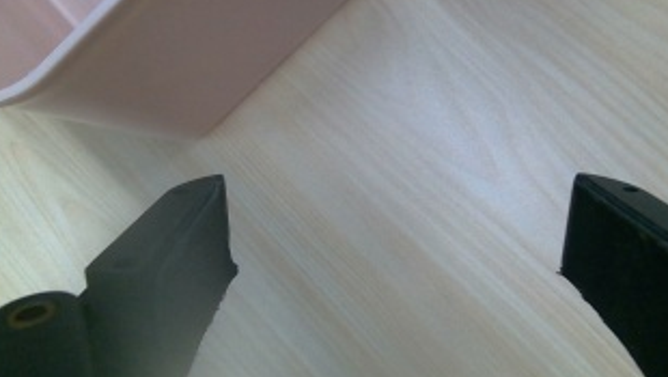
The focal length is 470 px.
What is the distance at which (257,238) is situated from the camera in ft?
0.788

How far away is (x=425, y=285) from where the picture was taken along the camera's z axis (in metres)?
0.231

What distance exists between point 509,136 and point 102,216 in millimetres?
212

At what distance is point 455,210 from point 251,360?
128 millimetres

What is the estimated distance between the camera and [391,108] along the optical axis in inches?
9.17

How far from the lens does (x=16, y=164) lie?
0.253 metres

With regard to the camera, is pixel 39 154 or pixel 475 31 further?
pixel 39 154

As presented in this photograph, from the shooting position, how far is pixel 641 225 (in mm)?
75

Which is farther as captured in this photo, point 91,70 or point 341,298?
point 341,298

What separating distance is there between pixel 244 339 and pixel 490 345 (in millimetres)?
123

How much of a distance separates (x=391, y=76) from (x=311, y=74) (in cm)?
4.0

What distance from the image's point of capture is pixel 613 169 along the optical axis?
0.222m

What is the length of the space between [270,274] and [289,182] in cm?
4.8

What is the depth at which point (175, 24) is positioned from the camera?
13.9 cm

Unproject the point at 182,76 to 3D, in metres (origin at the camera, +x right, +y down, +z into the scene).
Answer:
(-0.054, -0.040, 0.169)

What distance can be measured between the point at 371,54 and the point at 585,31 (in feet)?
0.349

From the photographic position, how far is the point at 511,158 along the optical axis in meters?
0.227

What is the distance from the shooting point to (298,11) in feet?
0.653

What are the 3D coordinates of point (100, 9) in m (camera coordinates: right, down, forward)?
(-0.055, -0.043, 0.112)

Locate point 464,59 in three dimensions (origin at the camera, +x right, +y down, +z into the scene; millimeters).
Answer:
(65, -65, 229)

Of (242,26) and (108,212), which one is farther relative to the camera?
(108,212)

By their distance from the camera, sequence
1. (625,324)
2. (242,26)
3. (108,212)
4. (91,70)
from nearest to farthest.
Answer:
(625,324), (91,70), (242,26), (108,212)

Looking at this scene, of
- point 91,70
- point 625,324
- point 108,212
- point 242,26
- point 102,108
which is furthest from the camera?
point 108,212
